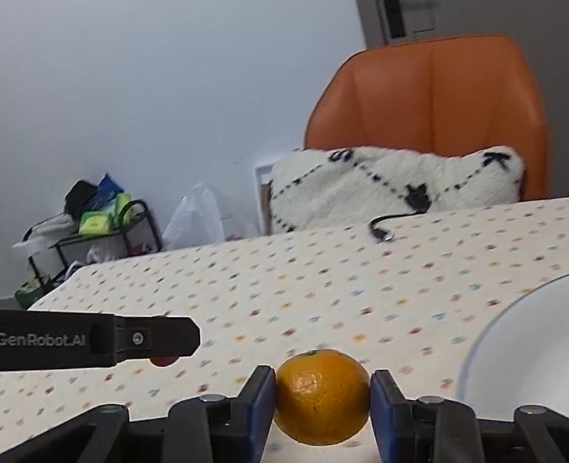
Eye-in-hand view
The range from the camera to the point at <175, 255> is 2 feet.
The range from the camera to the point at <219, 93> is 6 feet.
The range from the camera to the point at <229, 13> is 5 feet.
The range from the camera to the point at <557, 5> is 4 feet.
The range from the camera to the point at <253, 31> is 5 feet.
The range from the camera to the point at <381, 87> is 3 feet.
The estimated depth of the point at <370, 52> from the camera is 3 feet.
